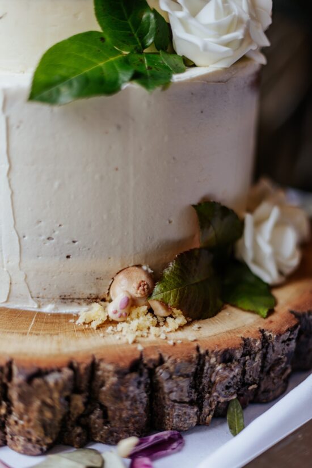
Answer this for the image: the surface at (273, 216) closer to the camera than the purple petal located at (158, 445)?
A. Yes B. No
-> B
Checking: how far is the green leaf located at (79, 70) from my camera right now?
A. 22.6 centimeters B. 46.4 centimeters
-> B
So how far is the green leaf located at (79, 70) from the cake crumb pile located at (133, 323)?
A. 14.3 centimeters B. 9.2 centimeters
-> A
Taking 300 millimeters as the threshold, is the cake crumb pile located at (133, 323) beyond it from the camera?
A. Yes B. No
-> A
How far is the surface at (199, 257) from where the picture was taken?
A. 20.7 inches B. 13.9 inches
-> A
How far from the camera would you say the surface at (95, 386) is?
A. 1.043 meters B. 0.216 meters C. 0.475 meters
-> C
